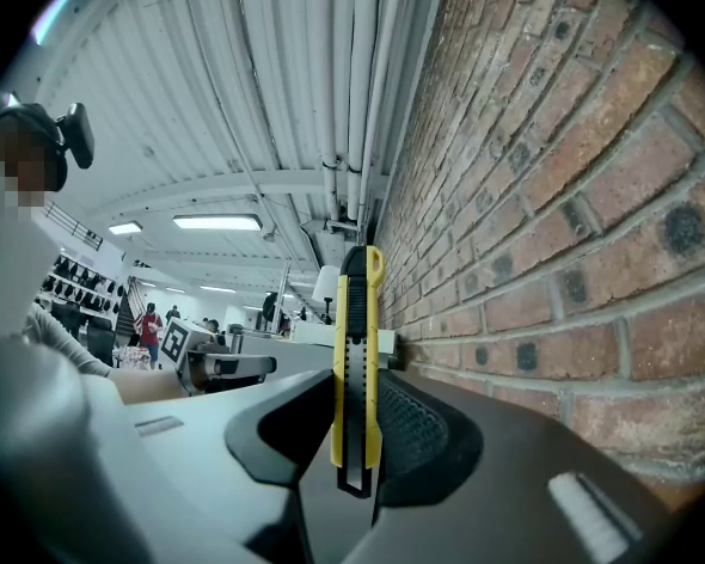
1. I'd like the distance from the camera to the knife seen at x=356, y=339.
around 110 mm
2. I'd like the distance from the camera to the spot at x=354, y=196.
around 1202 mm
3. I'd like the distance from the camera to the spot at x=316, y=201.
around 1833 mm
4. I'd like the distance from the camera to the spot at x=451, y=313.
around 328 mm
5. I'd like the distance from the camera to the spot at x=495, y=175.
around 205 mm
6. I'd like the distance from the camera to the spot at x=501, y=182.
around 195 mm
